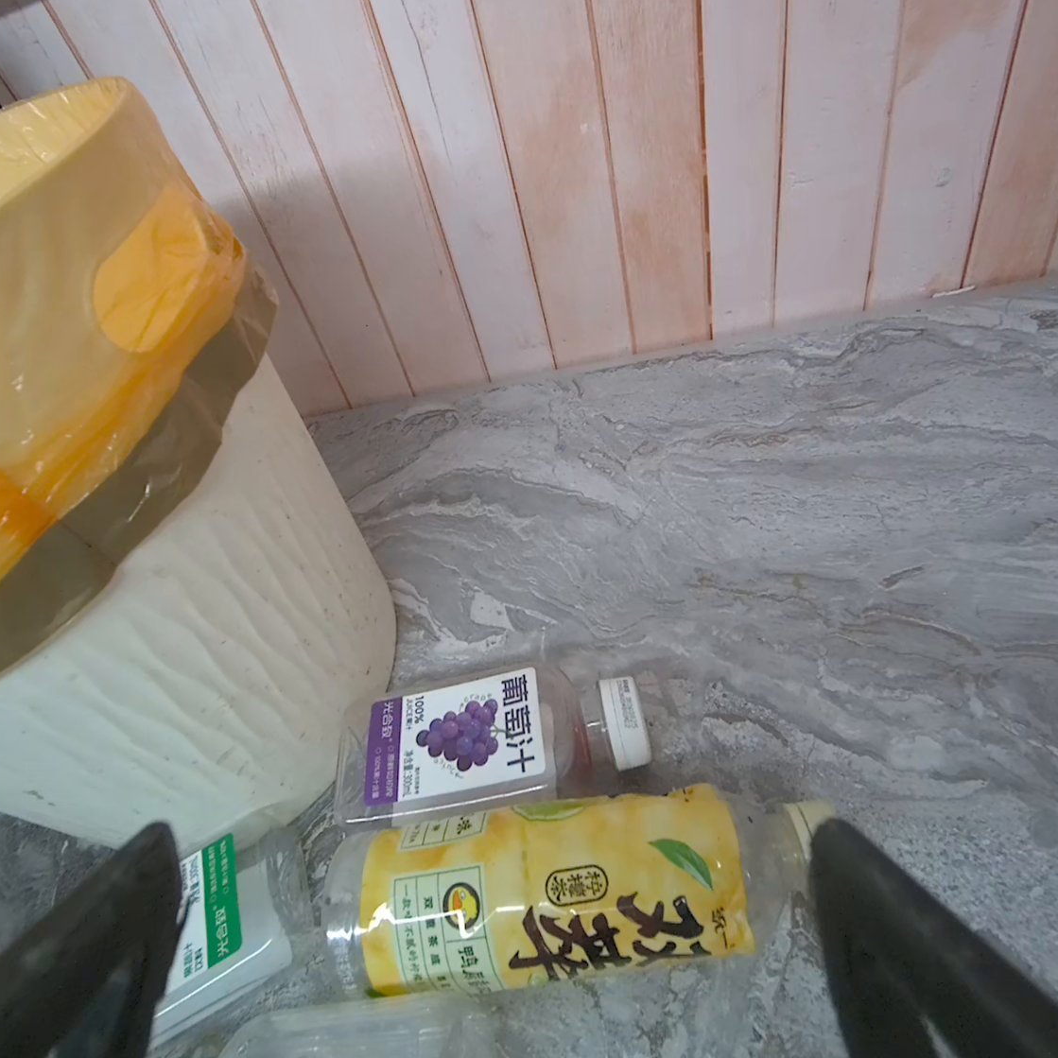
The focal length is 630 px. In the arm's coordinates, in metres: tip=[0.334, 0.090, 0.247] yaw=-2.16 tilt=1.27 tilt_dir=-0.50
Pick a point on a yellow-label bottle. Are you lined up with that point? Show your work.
Yellow-label bottle: pixel (602, 886)
Going straight down, the gripper lands at: (660, 1057)
Offset right in the image ≈ -0.007 m
Offset up in the image ≈ 0.041 m
Image right, in the arm's axes = (cos(yaw), sin(yaw)) = (cos(-2.16), sin(-2.16)) = (-0.556, -0.831)
Image up, in the arm's axes = (-sin(yaw), cos(yaw)) = (0.831, -0.556)
Move = offset right · image right + offset up · image up = -0.007 · (-0.556, -0.831) + 0.041 · (0.831, -0.556) = (0.038, -0.017) m
New position = tip + move = (0.334, 0.090) + (0.038, -0.017) = (0.372, 0.073) m
Length of the move = √(0.038² + (-0.017)²) = 0.042 m
Lined up (within 0.02 m)? 0.042 ≥ 0.02, so no
